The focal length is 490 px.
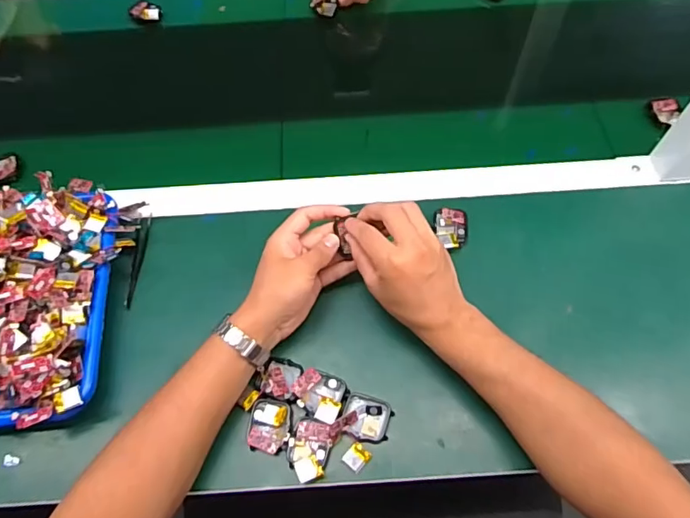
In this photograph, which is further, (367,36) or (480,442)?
(367,36)

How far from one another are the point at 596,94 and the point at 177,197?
0.74 meters

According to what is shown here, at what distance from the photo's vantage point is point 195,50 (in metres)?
0.77

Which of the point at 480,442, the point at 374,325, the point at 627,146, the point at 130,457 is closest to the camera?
the point at 130,457

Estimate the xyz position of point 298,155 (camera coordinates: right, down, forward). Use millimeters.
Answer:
(-57, -129, 615)

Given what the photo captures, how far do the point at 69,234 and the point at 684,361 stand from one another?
0.63m

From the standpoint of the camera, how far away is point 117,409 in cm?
49.7

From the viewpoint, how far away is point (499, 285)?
1.728 ft

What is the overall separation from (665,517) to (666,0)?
2.332ft

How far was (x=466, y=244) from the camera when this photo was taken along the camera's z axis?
54.6 centimetres

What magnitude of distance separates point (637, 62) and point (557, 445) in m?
0.69

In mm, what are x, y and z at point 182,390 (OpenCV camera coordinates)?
(-138, 112, 421)

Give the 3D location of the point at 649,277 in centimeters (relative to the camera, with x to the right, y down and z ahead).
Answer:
(32.0, 1.9, 51.1)

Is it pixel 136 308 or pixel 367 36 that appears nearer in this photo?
pixel 136 308

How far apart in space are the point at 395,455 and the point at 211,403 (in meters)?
0.17

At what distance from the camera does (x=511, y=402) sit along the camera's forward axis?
1.341 feet

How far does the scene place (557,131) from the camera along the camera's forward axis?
0.61 meters

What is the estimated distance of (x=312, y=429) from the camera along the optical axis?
454 mm

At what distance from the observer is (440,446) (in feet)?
1.48

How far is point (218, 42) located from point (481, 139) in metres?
0.44

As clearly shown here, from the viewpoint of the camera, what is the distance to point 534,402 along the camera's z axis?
400mm

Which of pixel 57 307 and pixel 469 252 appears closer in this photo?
pixel 57 307

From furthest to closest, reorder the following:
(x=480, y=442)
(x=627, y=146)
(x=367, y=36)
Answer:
(x=367, y=36)
(x=627, y=146)
(x=480, y=442)
